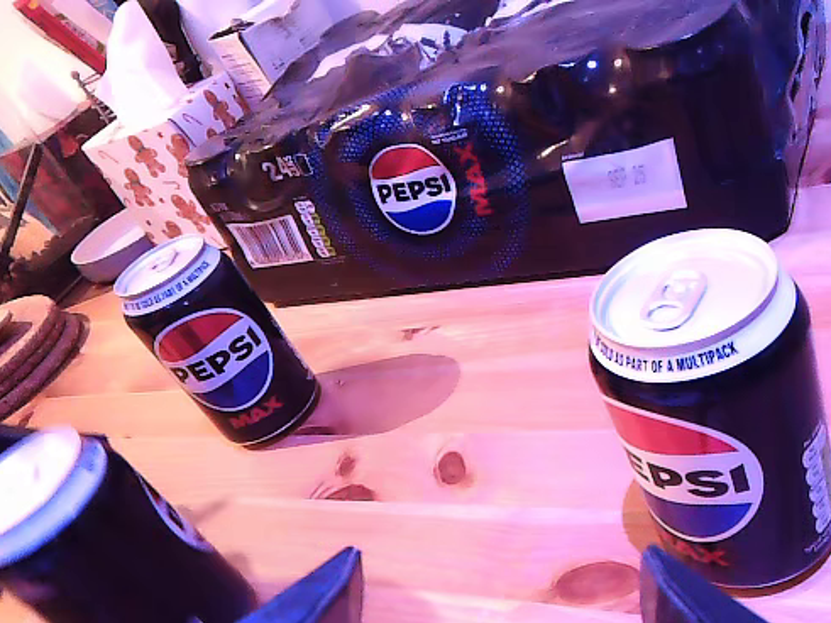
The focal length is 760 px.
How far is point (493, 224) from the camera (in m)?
0.45
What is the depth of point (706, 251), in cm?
22.6
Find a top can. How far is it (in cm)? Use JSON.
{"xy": [701, 300], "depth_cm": 21.2}
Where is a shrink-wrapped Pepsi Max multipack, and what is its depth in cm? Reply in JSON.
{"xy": [440, 148], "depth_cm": 43.5}
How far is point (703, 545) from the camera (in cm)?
25.7
